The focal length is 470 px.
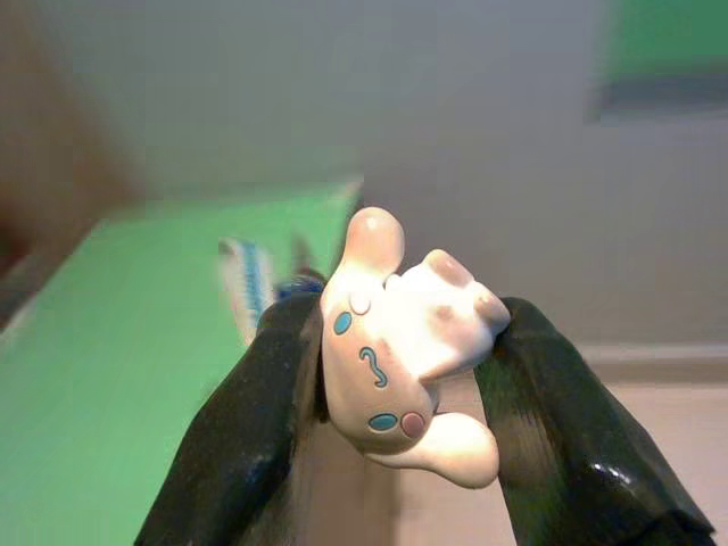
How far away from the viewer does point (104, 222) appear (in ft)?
2.538

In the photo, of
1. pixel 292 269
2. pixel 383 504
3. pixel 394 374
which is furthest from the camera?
pixel 383 504

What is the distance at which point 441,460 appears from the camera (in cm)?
7.8

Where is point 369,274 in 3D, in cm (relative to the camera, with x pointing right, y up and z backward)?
(0.0, 0.0, -8.4)

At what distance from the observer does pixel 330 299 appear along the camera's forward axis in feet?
0.264

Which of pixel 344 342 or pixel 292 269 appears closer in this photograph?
pixel 344 342

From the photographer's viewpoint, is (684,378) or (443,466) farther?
(684,378)

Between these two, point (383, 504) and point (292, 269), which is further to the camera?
point (383, 504)

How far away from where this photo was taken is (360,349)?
7.3cm

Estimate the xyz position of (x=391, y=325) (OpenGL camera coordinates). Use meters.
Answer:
(0.004, -0.008, -0.075)

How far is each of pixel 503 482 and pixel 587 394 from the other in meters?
0.030

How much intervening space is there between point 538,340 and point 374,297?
0.090 ft

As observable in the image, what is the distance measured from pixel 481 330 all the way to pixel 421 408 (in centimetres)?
1.7

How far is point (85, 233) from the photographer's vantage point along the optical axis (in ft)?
2.724

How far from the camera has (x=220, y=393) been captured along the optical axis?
0.209 ft

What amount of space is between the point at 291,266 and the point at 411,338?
45.0cm

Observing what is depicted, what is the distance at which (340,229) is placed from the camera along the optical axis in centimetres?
54.8

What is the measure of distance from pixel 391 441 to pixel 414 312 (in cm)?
2.1

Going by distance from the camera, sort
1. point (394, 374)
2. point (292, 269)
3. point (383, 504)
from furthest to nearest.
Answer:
point (383, 504)
point (292, 269)
point (394, 374)

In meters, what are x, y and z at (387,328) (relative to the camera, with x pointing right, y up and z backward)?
(0.003, -0.008, -0.075)

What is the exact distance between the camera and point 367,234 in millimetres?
90

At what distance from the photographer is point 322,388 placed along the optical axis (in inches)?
2.97
